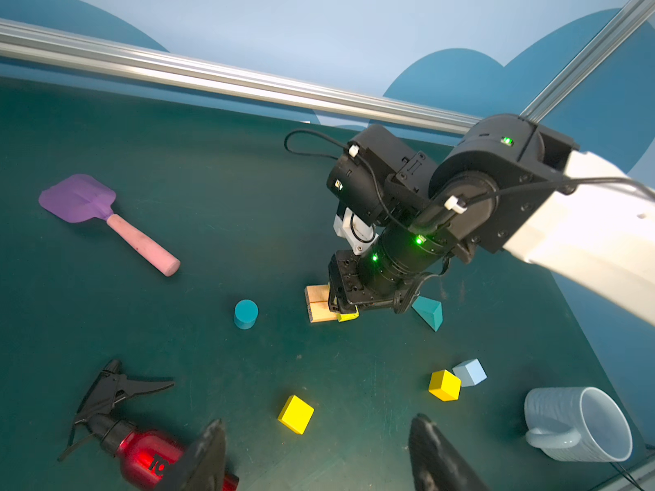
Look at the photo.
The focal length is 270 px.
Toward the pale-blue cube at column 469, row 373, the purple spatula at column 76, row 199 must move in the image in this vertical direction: down.
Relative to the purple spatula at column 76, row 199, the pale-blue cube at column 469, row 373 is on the right in the image.
